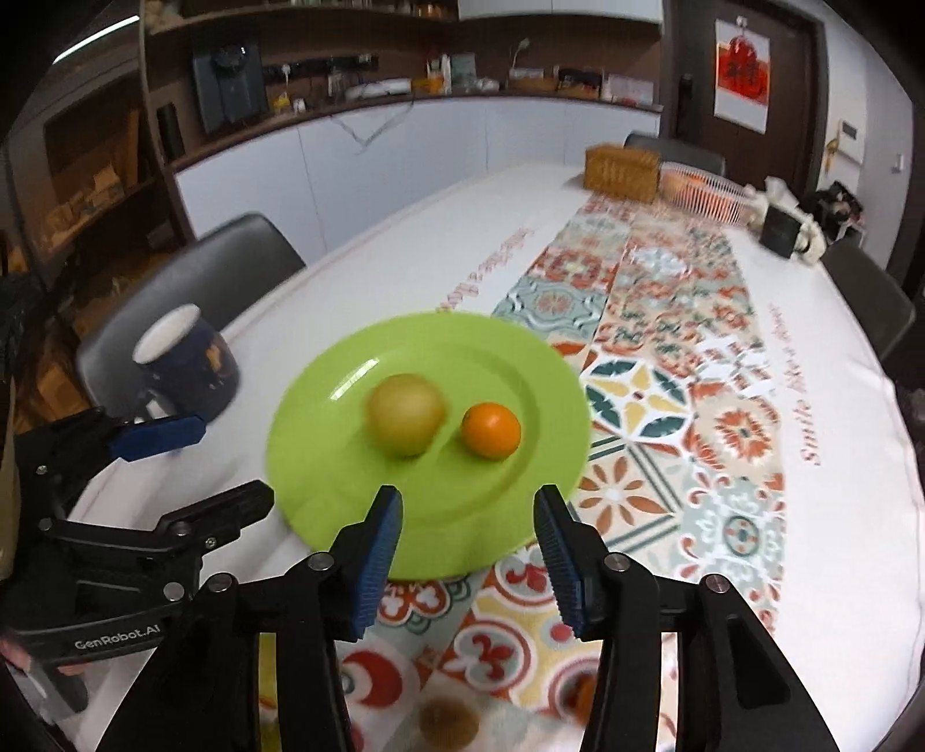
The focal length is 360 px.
Prompt: In image pixel coordinates, with x growing rightward, does the dark blue mug near [191, 372] have a smaller x value than the orange near [489, 429]?
Response: yes

Prompt: To push the dark blue mug near [191, 372] off the farther of the photo's left and right edges, which side of it do I poke, right or left?
Response: left

